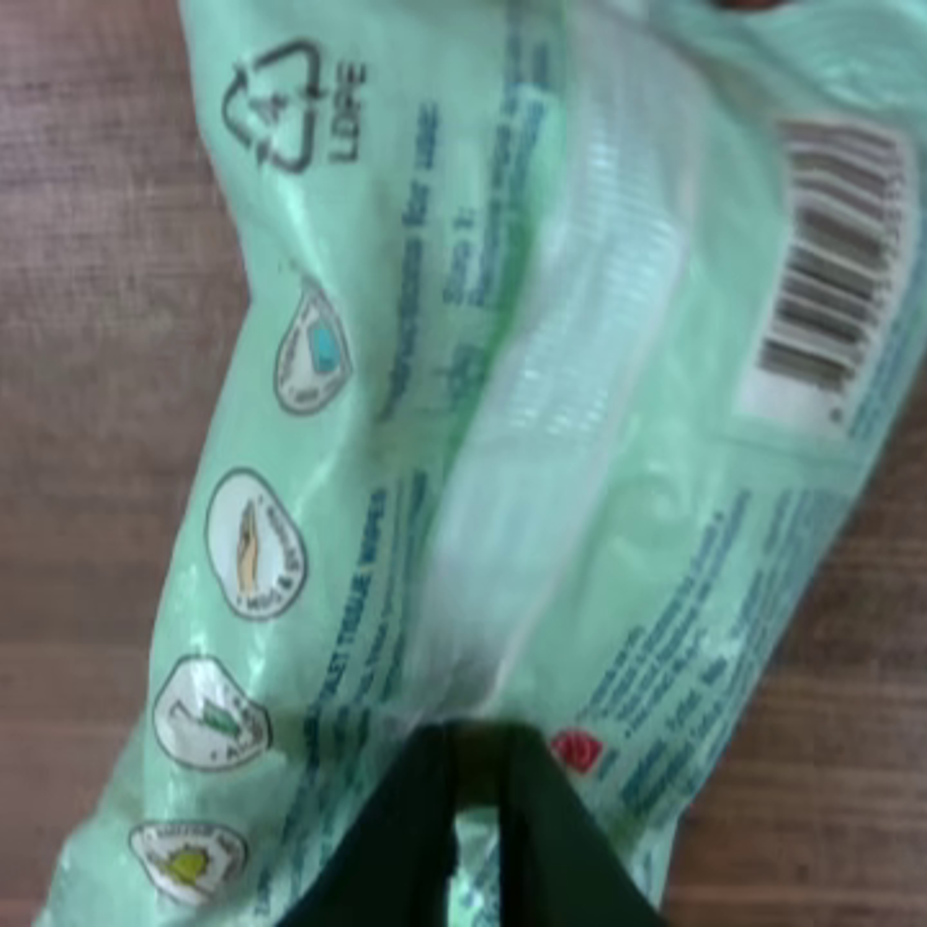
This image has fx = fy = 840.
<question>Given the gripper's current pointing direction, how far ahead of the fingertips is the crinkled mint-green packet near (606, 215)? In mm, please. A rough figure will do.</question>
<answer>11</answer>
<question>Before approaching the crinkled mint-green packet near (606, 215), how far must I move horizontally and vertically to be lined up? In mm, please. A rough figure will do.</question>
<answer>right by 13 and up by 59</answer>
